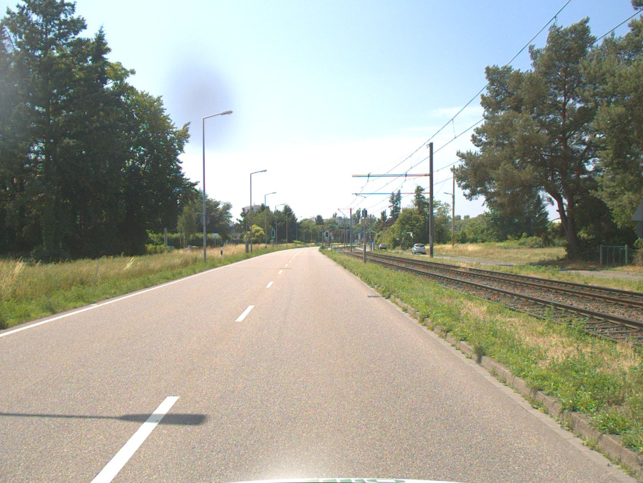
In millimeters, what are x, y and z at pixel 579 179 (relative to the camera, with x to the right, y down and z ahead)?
(16867, -3845, 42504)

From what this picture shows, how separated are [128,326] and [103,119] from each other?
43.8 m

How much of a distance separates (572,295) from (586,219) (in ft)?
91.8

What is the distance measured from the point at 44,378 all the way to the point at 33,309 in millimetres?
6581

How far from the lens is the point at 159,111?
2470 inches

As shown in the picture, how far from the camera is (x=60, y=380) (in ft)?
22.7

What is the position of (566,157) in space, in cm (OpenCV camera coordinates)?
(1792, -583, 4749)

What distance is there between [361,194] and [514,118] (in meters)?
18.6

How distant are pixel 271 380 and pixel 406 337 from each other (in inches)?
142

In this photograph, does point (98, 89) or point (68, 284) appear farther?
point (98, 89)

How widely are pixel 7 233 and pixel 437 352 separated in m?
56.0

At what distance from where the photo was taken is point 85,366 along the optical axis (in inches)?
301

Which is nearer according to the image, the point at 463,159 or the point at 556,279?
the point at 556,279

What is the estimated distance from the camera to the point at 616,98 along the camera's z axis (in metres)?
30.1

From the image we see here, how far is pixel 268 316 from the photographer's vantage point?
1289cm

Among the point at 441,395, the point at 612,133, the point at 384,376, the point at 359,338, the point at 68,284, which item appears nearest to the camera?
the point at 441,395

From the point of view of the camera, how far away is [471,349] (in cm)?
886

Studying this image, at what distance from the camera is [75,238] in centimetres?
5990

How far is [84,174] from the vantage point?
47.8m

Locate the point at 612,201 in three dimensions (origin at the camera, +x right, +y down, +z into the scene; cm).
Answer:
(1529, -202, 3414)

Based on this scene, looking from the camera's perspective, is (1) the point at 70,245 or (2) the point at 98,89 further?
(1) the point at 70,245

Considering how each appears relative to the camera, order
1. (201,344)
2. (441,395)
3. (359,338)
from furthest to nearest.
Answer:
(359,338), (201,344), (441,395)

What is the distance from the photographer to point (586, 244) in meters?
47.0
